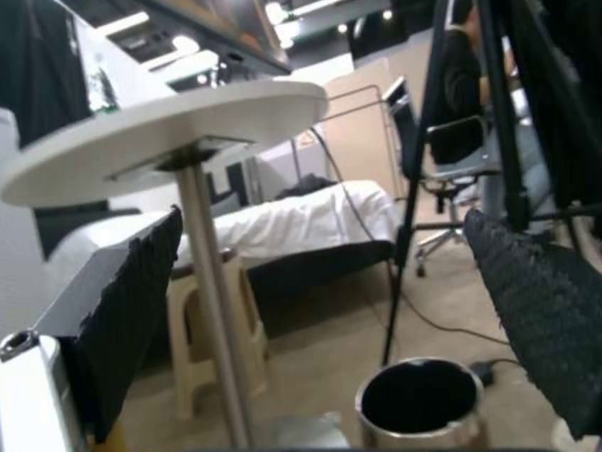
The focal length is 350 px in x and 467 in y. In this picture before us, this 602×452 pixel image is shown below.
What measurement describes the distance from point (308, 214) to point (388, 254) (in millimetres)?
439

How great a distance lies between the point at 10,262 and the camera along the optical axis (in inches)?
43.39

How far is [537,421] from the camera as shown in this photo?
0.928 metres

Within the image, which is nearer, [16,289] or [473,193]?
[16,289]

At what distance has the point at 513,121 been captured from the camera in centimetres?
55.1

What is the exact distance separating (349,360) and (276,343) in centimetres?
50.5

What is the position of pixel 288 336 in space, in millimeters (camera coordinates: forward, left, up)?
(1944, 73, -467)

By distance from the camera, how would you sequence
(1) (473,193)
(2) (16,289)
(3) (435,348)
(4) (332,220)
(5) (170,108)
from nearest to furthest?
(5) (170,108)
(2) (16,289)
(3) (435,348)
(4) (332,220)
(1) (473,193)

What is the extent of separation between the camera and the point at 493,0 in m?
0.580

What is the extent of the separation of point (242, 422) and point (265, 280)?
868 millimetres

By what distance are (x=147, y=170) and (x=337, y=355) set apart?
3.808ft

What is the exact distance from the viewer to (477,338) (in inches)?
54.13

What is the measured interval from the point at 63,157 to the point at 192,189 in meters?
0.339

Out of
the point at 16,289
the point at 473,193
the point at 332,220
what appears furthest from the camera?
the point at 473,193

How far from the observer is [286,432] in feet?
3.660

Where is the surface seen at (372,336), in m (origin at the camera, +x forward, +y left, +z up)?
(1.668, -0.344, -0.400)

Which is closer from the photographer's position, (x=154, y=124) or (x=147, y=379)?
(x=154, y=124)

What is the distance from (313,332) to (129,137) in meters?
1.523

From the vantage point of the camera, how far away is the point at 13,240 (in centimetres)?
112.6

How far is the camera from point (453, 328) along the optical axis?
4.911ft

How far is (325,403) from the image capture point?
1.315 m

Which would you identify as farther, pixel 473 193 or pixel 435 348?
pixel 473 193

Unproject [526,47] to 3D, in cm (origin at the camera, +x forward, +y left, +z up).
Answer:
(59.4, -39.0, 23.1)
